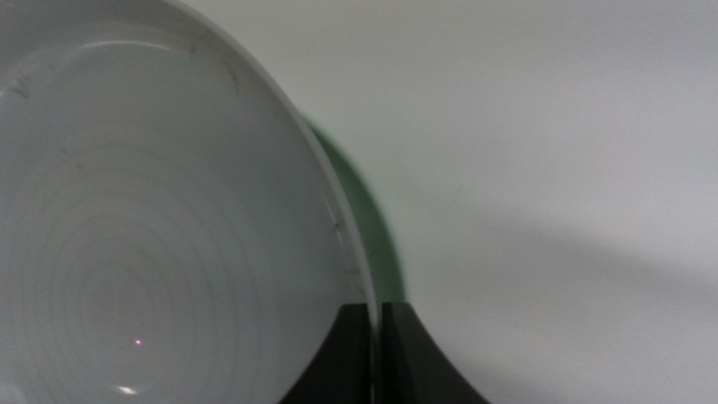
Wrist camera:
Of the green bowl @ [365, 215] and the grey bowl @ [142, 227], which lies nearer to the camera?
the grey bowl
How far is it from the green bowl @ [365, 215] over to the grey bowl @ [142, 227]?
approx. 85mm
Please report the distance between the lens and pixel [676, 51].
approx. 179mm
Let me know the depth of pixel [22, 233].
approx. 163mm
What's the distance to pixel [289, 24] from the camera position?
approx. 217mm
